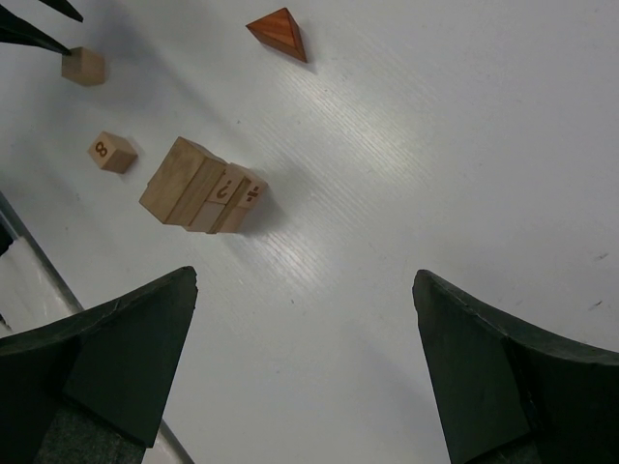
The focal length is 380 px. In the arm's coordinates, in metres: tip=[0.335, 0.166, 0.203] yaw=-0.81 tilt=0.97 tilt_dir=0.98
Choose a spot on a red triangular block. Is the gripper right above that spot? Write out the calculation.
Red triangular block: pixel (276, 29)
Where the gripper would land: (381, 263)
Error right in the image ≈ -0.086 m
Error up in the image ≈ 0.209 m
Image right, in the arm's axes = (cos(yaw), sin(yaw)) = (cos(-0.81), sin(-0.81)) = (0.689, -0.724)
Image up, in the arm's axes = (-sin(yaw), cos(yaw)) = (0.724, 0.689)
Move = error right * image right + error up * image up = -0.086 * (0.689, -0.724) + 0.209 * (0.724, 0.689) = (0.092, 0.206) m
New position = tip + move = (0.335, 0.166) + (0.092, 0.206) = (0.427, 0.372) m
Length of the move = sqrt(0.092^2 + 0.206^2) = 0.226 m
Lined up (within 0.02 m)? 0.226 >= 0.02, so no
